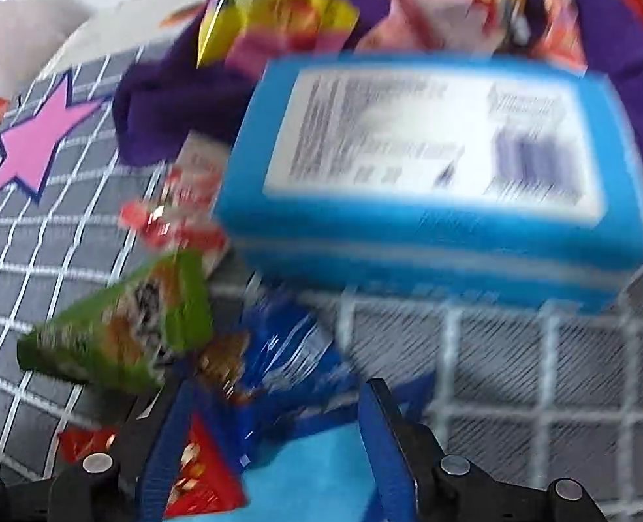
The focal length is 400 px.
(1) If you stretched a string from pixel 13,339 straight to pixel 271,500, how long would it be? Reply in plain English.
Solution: Approximately 0.19m.
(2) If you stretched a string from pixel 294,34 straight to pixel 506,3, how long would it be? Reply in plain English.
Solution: Approximately 0.13m.
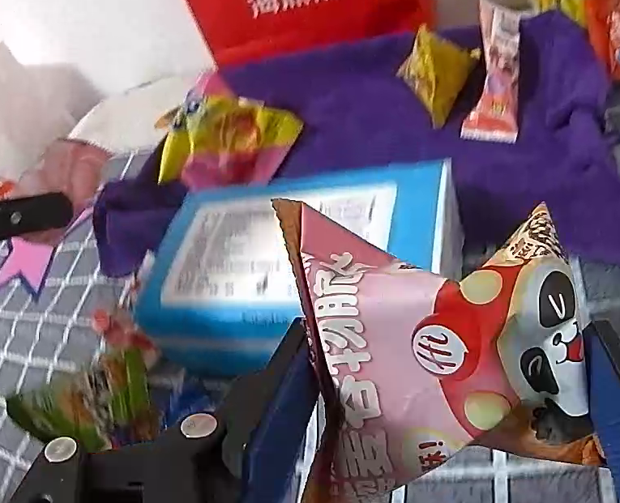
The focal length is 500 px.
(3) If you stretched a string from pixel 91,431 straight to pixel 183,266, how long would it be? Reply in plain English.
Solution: Approximately 0.10m.
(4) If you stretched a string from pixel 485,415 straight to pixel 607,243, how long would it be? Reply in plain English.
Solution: Approximately 0.16m.
